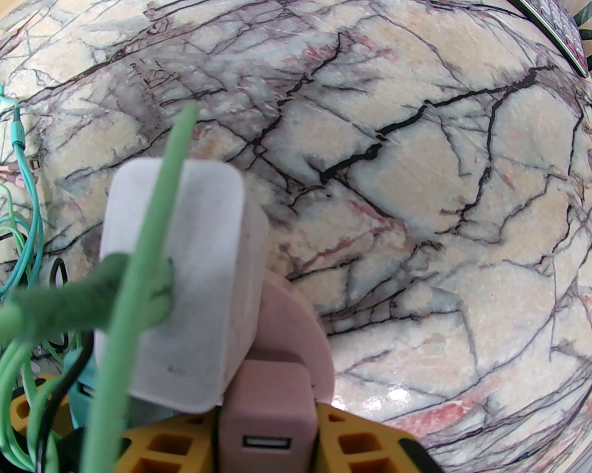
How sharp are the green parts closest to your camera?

They are blurry and out of focus.

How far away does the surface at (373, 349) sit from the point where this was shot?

The depth of the surface at (373, 349) is 139 millimetres.

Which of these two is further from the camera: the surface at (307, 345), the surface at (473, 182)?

Comparing how far the surface at (307, 345) and the surface at (473, 182) are from the camera, the farther is the surface at (473, 182).

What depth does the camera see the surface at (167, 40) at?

The surface at (167, 40) has a depth from the camera of 156 millimetres.

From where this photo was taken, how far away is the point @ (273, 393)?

In camera coordinates, the point @ (273, 393) has a depth of 74 millimetres.

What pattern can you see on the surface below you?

It has dark, branching veins running across pale cream and grey areas with some pinkish patches.

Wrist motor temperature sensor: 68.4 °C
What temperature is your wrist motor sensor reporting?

My wrist motor sensor is reporting 68.4 °C.

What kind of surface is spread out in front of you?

It is a glossy surface that looks like marble or stone.

